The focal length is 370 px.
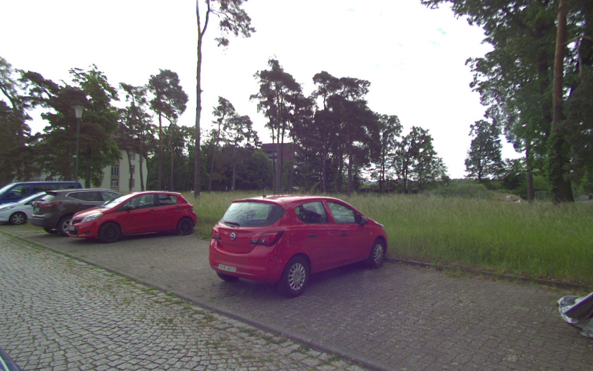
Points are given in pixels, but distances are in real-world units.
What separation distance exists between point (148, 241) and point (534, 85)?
83.9ft

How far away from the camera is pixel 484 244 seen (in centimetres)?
742

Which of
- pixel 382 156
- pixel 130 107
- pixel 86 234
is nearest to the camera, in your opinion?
pixel 86 234

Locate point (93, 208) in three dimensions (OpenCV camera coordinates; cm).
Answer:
(-625, 67, 1127)

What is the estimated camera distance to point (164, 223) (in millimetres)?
11987

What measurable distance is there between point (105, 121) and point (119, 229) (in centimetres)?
4754

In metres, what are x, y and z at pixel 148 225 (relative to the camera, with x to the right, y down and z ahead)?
(-4.67, 1.23, 11.62)

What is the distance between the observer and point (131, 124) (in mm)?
79277

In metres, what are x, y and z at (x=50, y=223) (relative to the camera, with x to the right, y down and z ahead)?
(-8.01, 1.21, 11.94)

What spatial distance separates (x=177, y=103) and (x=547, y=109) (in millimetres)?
40425

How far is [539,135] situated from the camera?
25294mm

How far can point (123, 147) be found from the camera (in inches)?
2992

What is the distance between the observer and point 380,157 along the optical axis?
5570 centimetres

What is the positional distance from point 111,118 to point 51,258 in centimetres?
5158

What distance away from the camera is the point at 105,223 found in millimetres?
10841

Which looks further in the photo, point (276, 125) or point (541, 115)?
point (276, 125)

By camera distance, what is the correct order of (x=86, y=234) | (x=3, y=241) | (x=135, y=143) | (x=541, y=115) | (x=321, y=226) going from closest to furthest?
(x=321, y=226), (x=86, y=234), (x=3, y=241), (x=541, y=115), (x=135, y=143)

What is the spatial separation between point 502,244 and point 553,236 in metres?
1.06

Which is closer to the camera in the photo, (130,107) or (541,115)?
(541,115)

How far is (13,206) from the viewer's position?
16422mm

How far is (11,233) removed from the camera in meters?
13.2

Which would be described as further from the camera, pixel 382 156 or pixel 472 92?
pixel 382 156

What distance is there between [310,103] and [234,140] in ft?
93.5
